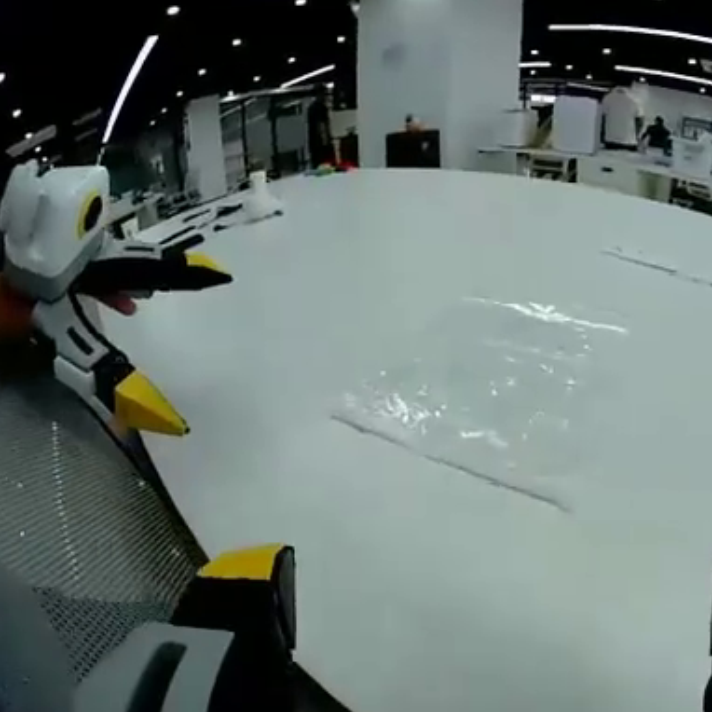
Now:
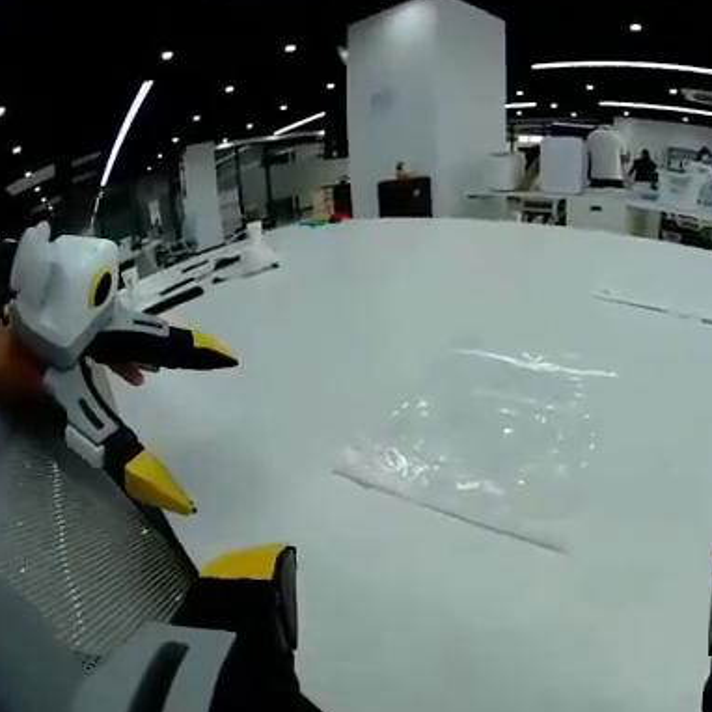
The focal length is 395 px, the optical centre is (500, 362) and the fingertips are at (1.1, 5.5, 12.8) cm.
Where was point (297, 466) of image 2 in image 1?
[294, 411]
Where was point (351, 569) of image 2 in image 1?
[348, 523]
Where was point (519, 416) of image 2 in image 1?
[525, 366]
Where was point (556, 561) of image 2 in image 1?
[559, 519]
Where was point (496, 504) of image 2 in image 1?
[499, 456]
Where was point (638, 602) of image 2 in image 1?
[642, 569]
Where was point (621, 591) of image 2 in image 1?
[625, 556]
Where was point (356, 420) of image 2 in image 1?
[357, 366]
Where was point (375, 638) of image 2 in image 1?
[372, 597]
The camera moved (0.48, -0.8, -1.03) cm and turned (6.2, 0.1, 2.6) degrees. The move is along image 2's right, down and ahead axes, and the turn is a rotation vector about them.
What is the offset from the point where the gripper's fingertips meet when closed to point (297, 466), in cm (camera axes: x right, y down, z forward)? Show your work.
In image 1: (294, 411)
Lens distortion: too large to triangulate
Depth by eye ≈ 26.0 cm
Right of the camera ≈ -15.2 cm
Down from the camera ≈ 7.8 cm
Offset = (right, down, depth) - fingertips = (-15.2, 7.8, 26.0) - (1.1, 5.5, 12.8) = (-16.3, 2.3, 13.2) cm
If I closed now, would that point be between the fingertips? no
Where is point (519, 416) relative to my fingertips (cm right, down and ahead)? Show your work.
In image 1: (525, 366)
Lens distortion: small
With the camera's turn undone = (525, 366) rotated by (-6.2, -0.1, -2.6) degrees = (526, 408)
Disparity in y = 408 - 416 = -8 px, too small to triangulate
Depth by eye ≈ 32.0 cm
Right of the camera = (x - centre x) · depth / focal length = (519 - 500) · 32.0 / 395 = 1.5 cm
Down from the camera = (y - centre y) · depth / focal length = (416 - 362) · 32.0 / 395 = 4.4 cm
Offset = (right, down, depth) - fingertips = (1.5, 4.4, 32.0) - (1.1, 5.5, 12.8) = (0.4, -1.1, 19.2) cm
If I closed now, would that point be between the fingertips? no
